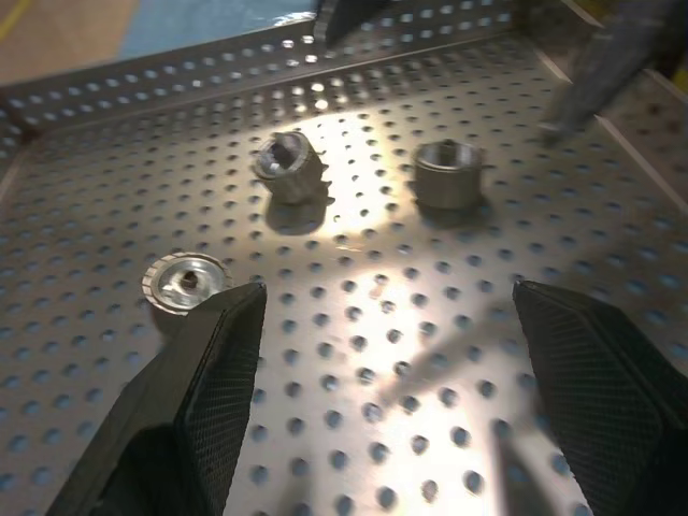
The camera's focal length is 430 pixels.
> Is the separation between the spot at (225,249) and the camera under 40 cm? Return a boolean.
True
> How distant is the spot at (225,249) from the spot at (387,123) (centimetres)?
~13.0 cm
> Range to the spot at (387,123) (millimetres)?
~268 mm
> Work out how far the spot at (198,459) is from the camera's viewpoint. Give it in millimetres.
~63 mm
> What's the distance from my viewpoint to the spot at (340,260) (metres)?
~0.207 m
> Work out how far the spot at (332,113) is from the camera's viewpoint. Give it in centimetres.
~28.3 cm
